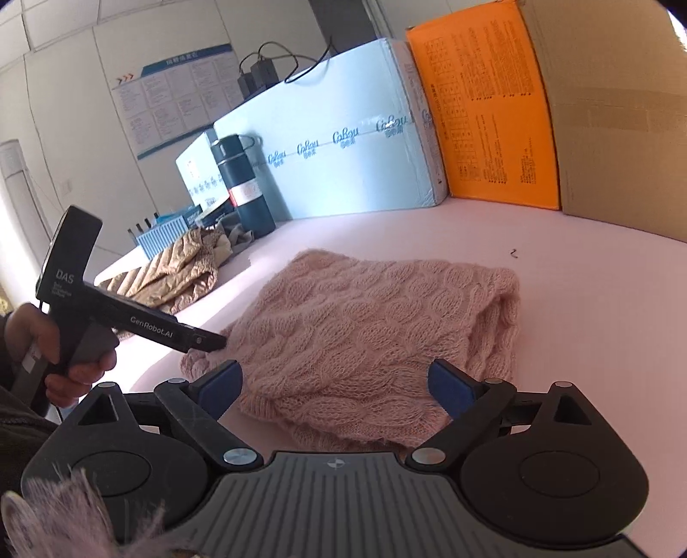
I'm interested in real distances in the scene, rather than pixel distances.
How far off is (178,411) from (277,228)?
0.625m

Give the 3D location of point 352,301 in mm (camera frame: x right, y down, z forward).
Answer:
(15, 12, 228)

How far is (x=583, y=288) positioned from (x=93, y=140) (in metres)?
2.823

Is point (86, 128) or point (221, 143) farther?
point (86, 128)

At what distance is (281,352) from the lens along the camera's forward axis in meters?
0.217

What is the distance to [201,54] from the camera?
7.175 feet

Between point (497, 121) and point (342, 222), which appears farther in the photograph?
point (342, 222)

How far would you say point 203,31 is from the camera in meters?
2.114

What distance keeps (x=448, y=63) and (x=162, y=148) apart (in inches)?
99.80

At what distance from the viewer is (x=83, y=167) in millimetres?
1777

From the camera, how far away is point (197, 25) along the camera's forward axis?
2.063 meters

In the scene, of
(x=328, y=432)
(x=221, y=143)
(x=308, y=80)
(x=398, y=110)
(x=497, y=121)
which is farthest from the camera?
(x=221, y=143)

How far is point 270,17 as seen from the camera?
2491 millimetres

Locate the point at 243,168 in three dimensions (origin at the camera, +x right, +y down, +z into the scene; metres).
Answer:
(-0.178, -0.235, 0.605)

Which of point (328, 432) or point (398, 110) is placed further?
point (398, 110)

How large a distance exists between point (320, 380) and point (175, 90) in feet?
9.609

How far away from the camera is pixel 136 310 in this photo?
20.6 centimetres

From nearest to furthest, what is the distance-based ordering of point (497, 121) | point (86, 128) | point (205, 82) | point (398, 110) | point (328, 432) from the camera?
point (328, 432) → point (497, 121) → point (398, 110) → point (86, 128) → point (205, 82)

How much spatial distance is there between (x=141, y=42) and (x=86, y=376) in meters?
3.049

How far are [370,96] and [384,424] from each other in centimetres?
45.5

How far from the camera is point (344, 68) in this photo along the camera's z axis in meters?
0.419

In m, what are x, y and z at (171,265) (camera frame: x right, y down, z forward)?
(-0.276, -0.033, 0.503)

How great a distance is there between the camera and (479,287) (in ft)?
0.653
